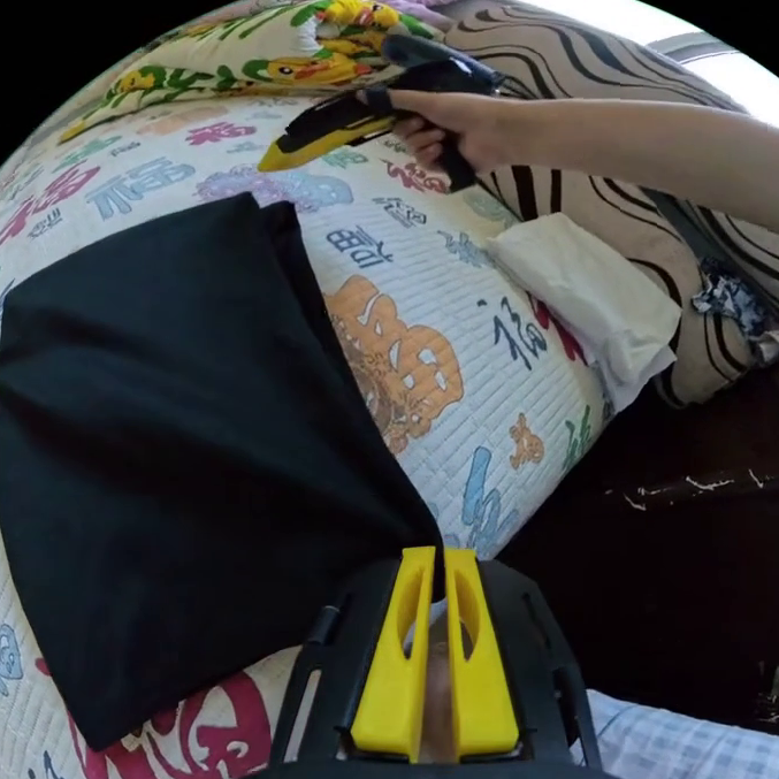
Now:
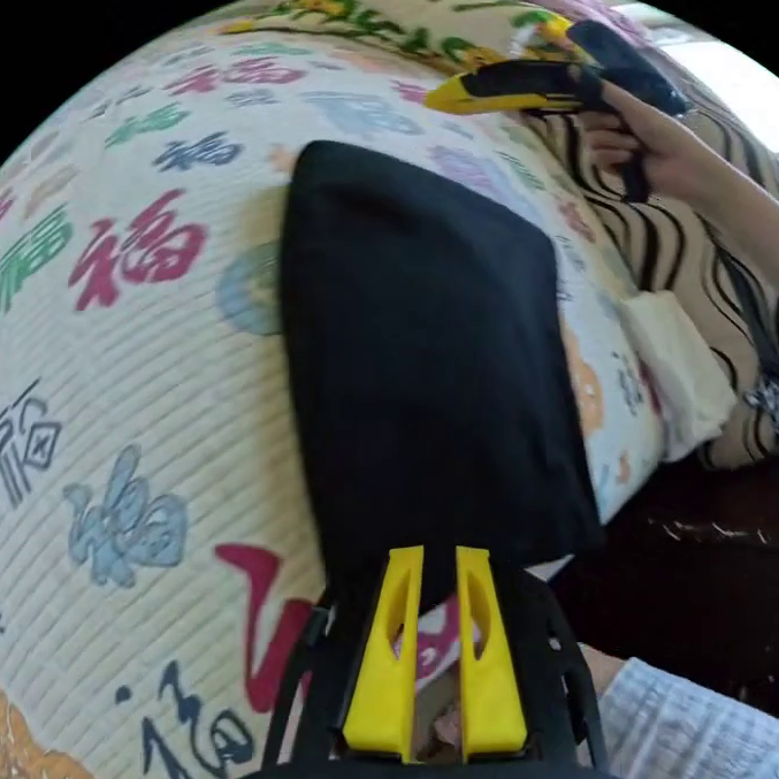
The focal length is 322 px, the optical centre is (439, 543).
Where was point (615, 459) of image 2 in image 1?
[502, 435]
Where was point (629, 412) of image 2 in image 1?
[522, 368]
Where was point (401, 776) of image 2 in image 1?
on the gripper
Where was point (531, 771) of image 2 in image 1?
on the gripper
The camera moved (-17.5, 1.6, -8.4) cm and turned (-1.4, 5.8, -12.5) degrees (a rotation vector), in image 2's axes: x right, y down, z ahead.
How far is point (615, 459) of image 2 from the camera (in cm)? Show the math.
Match in image 1: (502, 435)
Lens distortion: too large to triangulate
Depth: about 36.5 cm
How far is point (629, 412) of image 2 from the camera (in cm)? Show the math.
Match in image 1: (522, 368)
Lens distortion: too large to triangulate
Depth: about 38.7 cm
